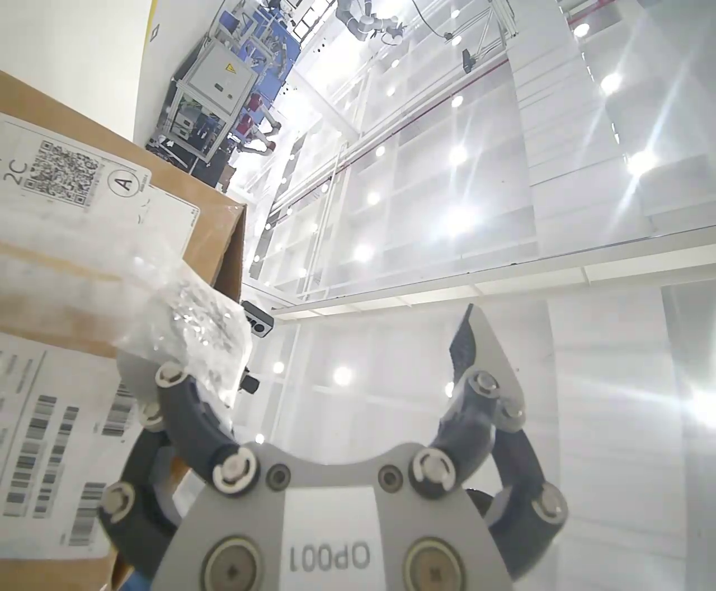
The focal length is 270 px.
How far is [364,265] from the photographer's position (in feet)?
25.447

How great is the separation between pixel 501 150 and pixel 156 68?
21.610ft

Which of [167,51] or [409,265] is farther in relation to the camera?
[409,265]

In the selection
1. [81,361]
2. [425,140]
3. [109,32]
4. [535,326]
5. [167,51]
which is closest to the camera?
[81,361]

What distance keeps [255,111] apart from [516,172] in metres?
5.473

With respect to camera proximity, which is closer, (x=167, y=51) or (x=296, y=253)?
(x=167, y=51)

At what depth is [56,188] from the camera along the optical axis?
0.121 meters

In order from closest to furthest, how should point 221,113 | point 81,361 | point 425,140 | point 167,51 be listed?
1. point 81,361
2. point 167,51
3. point 221,113
4. point 425,140

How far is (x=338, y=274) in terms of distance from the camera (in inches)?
321.17

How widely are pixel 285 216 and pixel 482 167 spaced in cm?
649.5

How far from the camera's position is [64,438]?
11.8 cm

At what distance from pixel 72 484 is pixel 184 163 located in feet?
18.782

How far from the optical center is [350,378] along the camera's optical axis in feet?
23.556

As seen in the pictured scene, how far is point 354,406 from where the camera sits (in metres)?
6.903

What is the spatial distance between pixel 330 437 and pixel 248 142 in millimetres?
7106

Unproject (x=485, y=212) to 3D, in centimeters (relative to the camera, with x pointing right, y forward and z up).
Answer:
(335.1, 609.4, 180.9)

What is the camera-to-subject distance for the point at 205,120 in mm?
4026

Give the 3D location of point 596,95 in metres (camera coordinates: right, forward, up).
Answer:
(4.298, 4.034, 3.257)

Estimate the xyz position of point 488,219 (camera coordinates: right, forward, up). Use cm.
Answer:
(338.7, 604.5, 162.8)

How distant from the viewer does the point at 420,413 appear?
606.2 centimetres

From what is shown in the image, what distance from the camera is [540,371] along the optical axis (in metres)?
5.322

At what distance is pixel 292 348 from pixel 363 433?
3.168m
